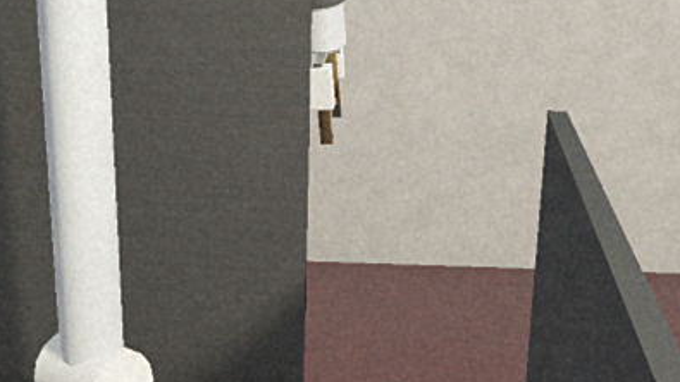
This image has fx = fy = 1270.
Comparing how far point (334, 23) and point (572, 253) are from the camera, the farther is point (334, 23).
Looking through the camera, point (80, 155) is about 1.3m away.
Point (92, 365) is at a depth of 1.3m.
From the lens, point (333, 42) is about 1.5m away.
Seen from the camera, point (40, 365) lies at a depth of 1.4m.
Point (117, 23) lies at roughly 1.5m from the camera.
